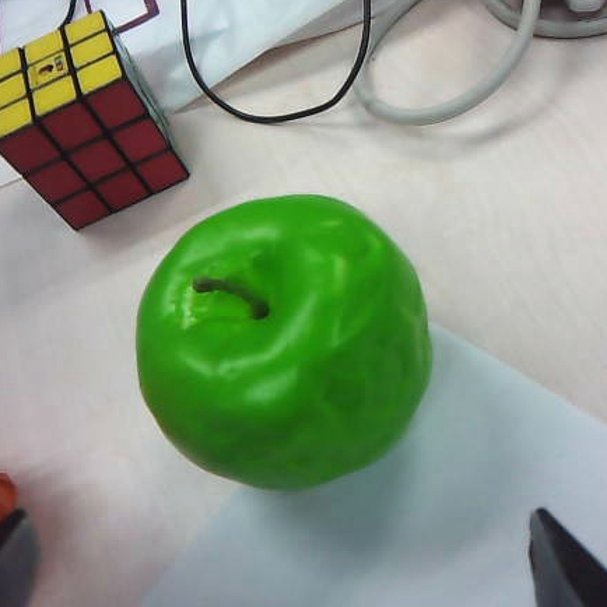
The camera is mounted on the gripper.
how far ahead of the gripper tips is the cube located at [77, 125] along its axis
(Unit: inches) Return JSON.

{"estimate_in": 7.1}

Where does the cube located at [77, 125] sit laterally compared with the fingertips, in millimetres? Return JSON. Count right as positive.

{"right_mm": -98}

